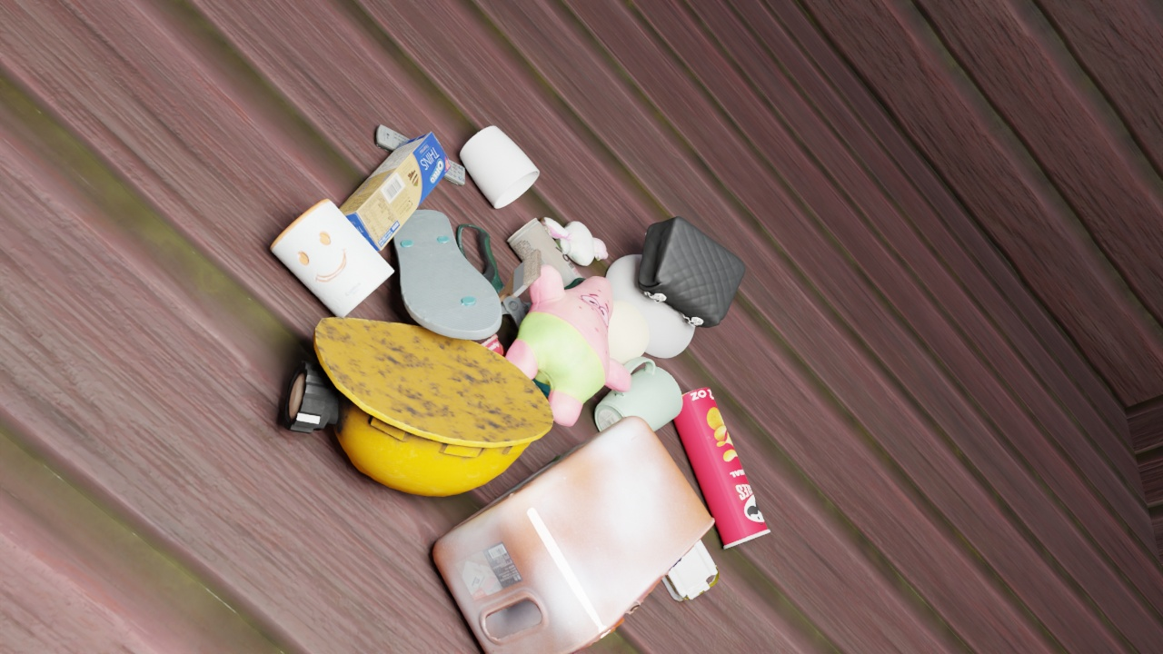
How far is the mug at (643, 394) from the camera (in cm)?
112.0
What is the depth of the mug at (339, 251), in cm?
90.1
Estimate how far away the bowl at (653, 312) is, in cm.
129.6
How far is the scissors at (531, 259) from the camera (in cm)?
110.6
